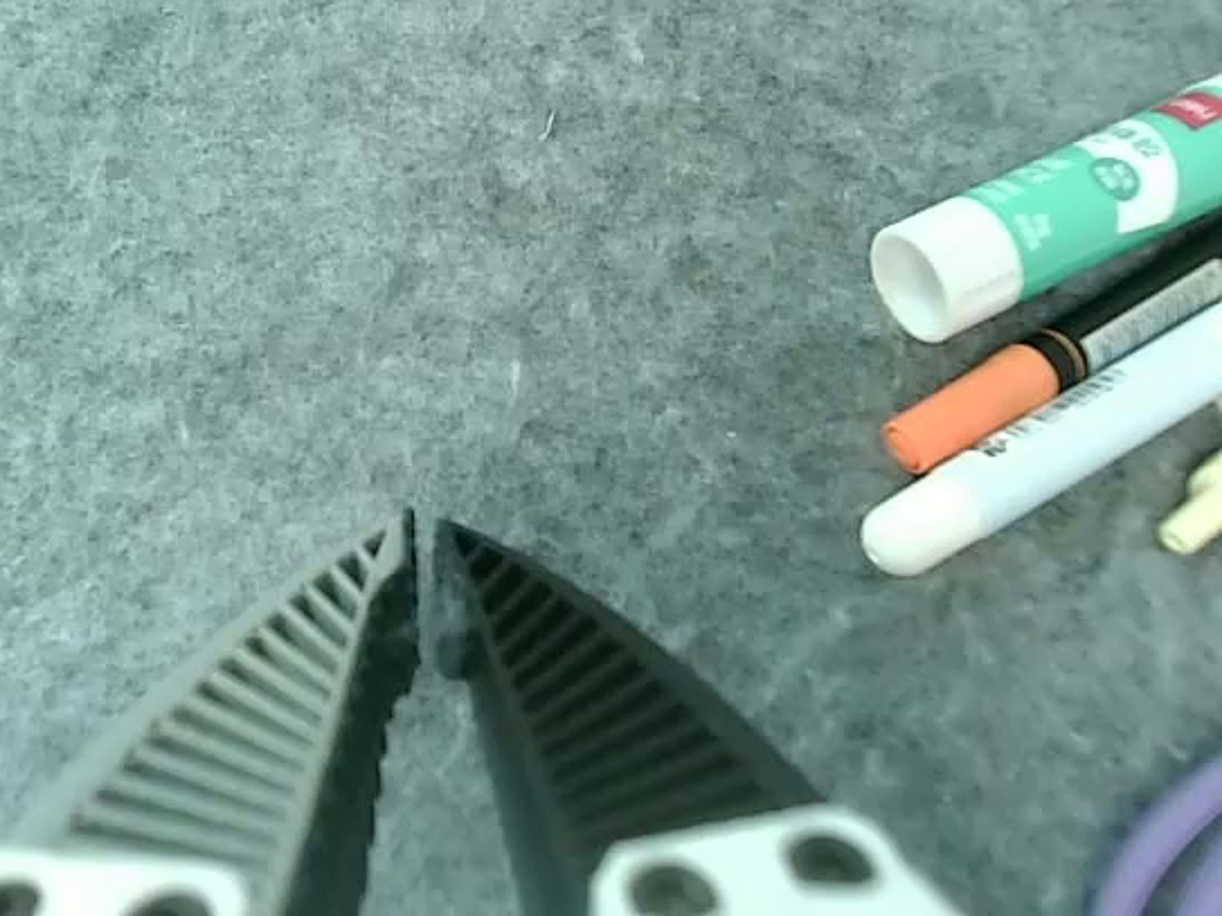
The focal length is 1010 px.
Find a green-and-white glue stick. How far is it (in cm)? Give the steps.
Position in the image: (1065, 208)
Opposite edges: (1038, 160), (1088, 266)
Size in pixels = sqrt((1088 - 1038)^2 + (266 - 160)^2) = 117 px
True size: about 1.8 cm
Distance = focal length * true size / size in pixels = 1010 * 1.8 / 117 = 15.5 cm
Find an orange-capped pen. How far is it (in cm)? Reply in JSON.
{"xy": [1043, 370], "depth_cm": 15.4}
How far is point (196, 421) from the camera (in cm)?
16.0
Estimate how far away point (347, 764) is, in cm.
9.1
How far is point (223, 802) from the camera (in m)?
0.083
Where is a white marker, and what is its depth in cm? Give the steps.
Position in the image: (1043, 473)
Opposite edges: (1033, 411), (1076, 483)
Size in pixels = sqrt((1076 - 1033)^2 + (483 - 411)^2) = 84 px
True size: about 1.2 cm
Distance = focal length * true size / size in pixels = 1010 * 1.2 / 84 = 14.4 cm
